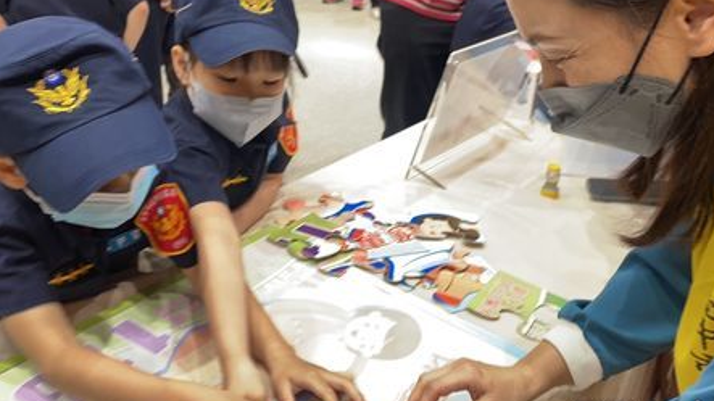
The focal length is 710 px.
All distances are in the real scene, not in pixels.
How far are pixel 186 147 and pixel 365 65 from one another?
2681mm

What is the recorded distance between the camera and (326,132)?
2.95m

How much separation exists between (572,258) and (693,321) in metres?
0.39

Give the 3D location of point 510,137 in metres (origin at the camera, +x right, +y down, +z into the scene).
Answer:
(0.32, -0.13, 1.47)

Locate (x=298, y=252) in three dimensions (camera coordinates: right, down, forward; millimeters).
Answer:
(-87, 77, 1075)

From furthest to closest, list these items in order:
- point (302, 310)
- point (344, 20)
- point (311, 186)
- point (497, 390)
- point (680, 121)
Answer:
point (344, 20), point (311, 186), point (302, 310), point (497, 390), point (680, 121)

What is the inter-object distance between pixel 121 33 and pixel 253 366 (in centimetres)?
165

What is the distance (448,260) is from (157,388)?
48 cm

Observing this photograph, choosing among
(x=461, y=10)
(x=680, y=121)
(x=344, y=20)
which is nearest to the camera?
(x=680, y=121)

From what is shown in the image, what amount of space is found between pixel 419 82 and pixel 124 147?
1.09 metres

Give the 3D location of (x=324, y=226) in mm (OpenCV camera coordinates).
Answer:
(-51, 41, 1140)

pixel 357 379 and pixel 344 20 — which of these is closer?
pixel 357 379

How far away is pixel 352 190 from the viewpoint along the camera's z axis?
125cm

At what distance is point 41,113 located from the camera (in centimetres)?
78

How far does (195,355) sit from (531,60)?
0.99 m

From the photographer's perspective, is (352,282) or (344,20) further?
(344,20)

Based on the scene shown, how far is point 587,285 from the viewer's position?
1.04m

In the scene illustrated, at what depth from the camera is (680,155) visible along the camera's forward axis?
657mm

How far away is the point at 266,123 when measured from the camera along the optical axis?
1.16 meters

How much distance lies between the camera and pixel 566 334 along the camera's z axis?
0.86 metres

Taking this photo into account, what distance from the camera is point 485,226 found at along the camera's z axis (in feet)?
3.83

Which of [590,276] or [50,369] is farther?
[590,276]

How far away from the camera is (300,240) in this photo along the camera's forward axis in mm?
1102
